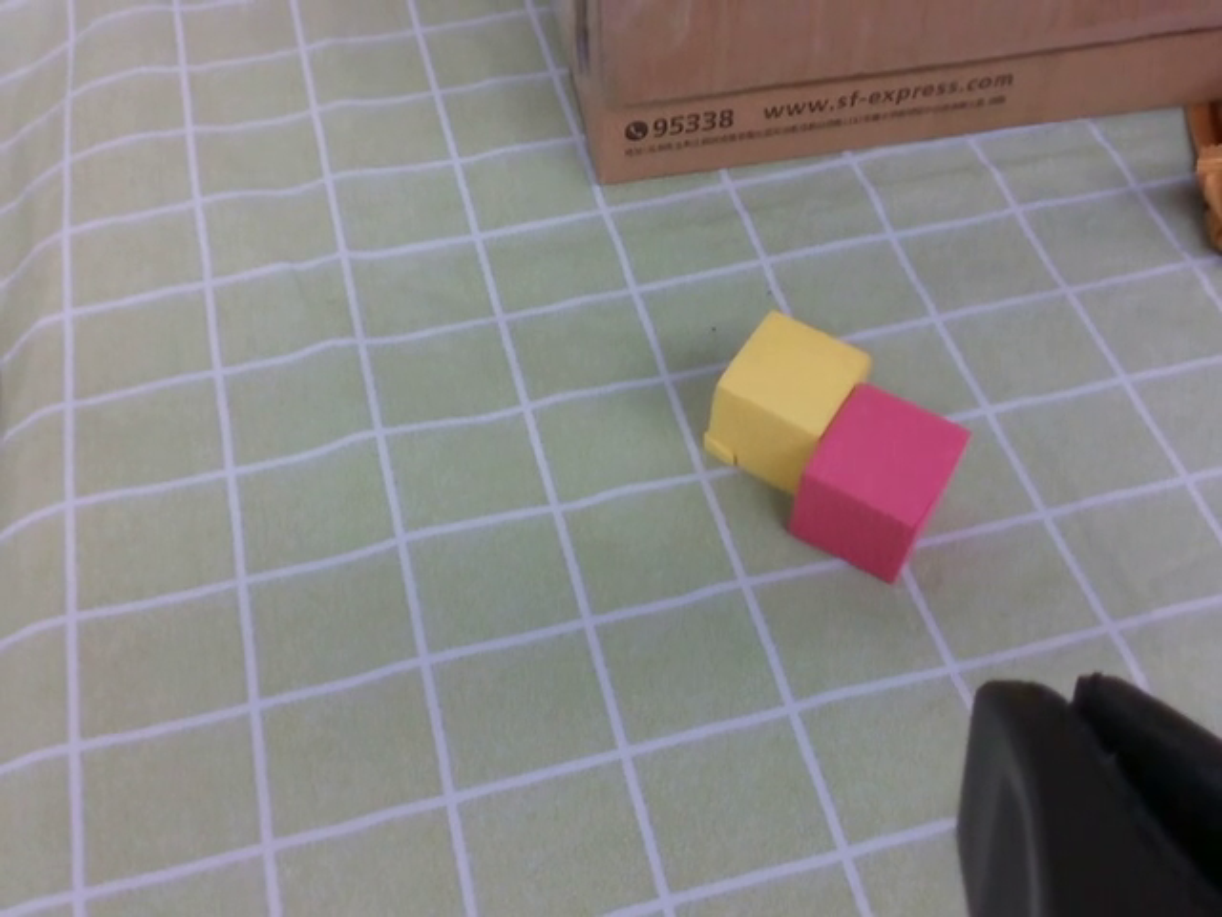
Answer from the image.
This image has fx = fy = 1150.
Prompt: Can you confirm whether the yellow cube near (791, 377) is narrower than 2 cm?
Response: No

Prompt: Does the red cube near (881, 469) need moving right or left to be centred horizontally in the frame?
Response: Left

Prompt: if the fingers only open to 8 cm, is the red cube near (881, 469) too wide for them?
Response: No

